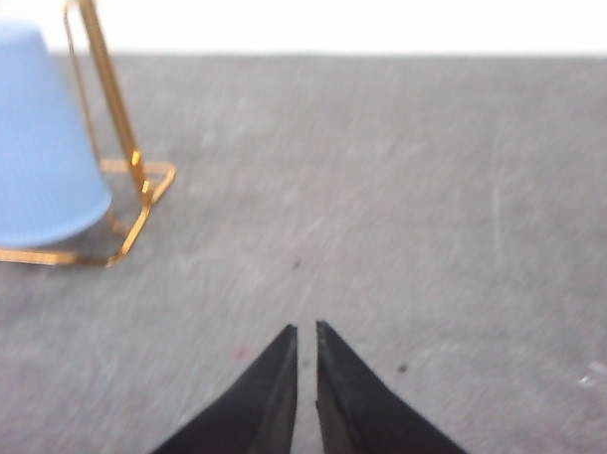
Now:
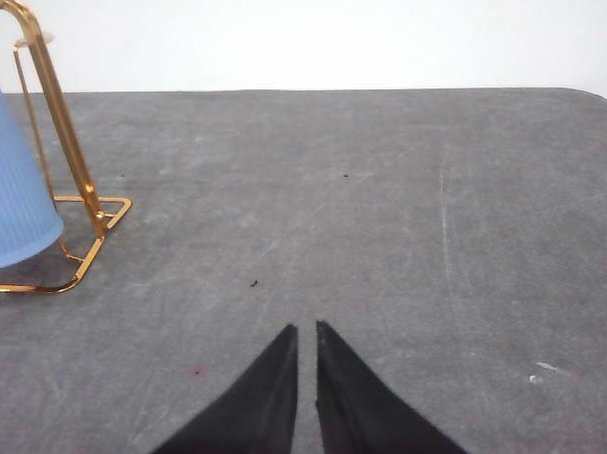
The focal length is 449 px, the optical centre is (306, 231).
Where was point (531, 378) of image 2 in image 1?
[583, 380]
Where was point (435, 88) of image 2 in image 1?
[490, 52]
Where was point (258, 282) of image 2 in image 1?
[300, 263]
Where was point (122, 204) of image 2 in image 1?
[167, 172]
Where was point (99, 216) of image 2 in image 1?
[144, 186]
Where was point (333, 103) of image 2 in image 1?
[380, 68]
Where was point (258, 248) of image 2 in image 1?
[300, 227]
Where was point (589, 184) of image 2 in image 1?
out of view
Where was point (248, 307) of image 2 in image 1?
[290, 289]
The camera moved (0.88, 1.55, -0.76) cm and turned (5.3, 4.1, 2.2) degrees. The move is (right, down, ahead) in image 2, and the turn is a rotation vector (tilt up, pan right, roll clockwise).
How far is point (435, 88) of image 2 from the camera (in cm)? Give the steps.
In image 1: (490, 52)
Lens distortion: small
With the camera's turn undone = (490, 52) rotated by (-5.3, -4.1, -2.2) degrees = (443, 96)
Shift in x = 443 - 435 = 8 px, too small to triangulate
Depth ≈ 68.5 cm
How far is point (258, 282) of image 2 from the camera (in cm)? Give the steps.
In image 1: (300, 263)
Lens distortion: small
With the camera's turn undone = (300, 263) rotated by (-5.3, -4.1, -2.2) degrees = (270, 306)
Shift in y = 306 - 282 = 24 px
Pixels from centre = 306 - 231 = 75 px
Depth = (focal length · move down - pixels from centre · move ahead) / shift = (449 · 1.55 - 75 · (-0.76)) / 24 = (695.95 - (-57)) / 24 = 752.95 / 24 = 31.4 cm
